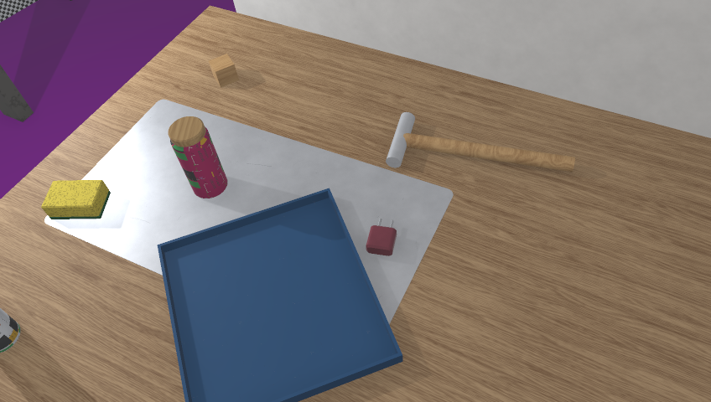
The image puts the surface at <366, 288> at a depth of 34.2 inches.
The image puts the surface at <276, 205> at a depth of 37.6 inches.
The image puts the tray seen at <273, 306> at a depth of 34.0 inches.
